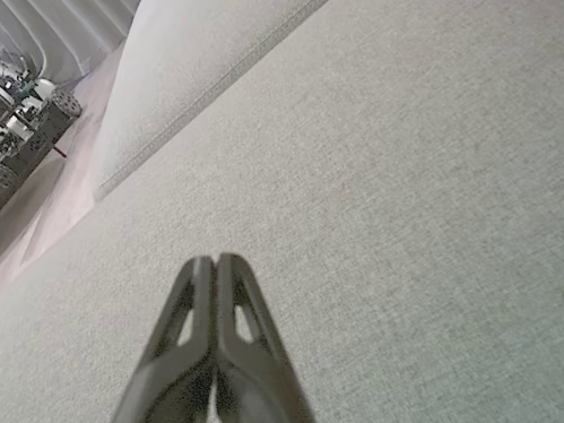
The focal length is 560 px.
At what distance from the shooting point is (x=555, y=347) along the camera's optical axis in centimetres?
18.3

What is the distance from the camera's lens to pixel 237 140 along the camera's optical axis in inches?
15.46

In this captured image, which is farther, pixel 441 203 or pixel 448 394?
pixel 441 203

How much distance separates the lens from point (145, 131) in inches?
28.99

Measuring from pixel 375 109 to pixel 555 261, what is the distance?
13.4 centimetres

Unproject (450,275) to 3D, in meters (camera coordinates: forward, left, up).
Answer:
(0.217, -0.062, -0.024)

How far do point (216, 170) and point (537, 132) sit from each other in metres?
0.211

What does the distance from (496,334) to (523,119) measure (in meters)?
0.092

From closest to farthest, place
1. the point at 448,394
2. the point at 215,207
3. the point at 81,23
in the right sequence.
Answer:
the point at 448,394
the point at 215,207
the point at 81,23

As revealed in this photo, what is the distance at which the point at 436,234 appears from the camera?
23.0cm

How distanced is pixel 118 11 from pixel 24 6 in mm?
654

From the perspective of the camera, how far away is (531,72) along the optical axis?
0.250 m

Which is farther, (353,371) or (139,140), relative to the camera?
(139,140)

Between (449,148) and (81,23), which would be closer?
(449,148)

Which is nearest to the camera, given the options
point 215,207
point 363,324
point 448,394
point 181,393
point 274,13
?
point 181,393

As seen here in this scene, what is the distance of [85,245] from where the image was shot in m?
0.479

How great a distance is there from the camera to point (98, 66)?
382.0 centimetres

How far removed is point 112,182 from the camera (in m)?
0.751

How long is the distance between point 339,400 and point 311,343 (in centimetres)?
2.9

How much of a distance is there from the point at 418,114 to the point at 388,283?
92 millimetres

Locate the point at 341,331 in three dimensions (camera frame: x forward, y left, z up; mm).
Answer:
(232, -24, -49)

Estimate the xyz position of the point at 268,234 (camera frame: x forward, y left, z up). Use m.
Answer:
(0.295, 0.008, -0.012)

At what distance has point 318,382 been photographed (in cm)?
22.5
